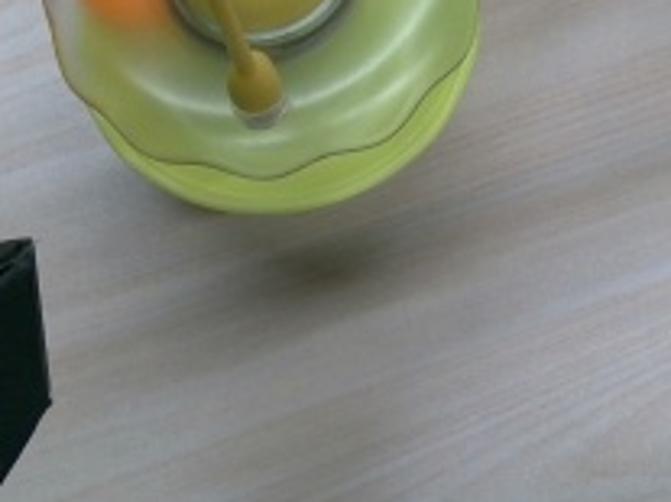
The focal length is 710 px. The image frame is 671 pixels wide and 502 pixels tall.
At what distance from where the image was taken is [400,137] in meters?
0.144

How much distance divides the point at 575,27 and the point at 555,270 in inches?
2.65

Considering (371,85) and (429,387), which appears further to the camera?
(429,387)

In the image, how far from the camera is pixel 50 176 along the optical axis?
182 millimetres

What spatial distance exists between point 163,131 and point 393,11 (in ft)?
0.157

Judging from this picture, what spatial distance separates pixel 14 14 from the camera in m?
0.185

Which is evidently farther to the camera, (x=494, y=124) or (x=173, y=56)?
(x=494, y=124)

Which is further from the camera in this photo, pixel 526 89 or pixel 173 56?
pixel 526 89

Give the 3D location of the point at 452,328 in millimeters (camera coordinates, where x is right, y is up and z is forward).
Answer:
(30, -20, 183)

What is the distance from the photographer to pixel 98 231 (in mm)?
181

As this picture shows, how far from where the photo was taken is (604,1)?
19.3 centimetres

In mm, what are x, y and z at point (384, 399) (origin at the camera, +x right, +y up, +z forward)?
(12, -38, 180)

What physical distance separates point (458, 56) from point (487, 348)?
8.1cm

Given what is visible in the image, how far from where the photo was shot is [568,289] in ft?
0.606

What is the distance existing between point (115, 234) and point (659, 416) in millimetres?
148

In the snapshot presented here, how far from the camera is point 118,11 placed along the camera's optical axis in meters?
0.126

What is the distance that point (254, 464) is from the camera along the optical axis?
17.8cm

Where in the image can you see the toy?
(267,50)
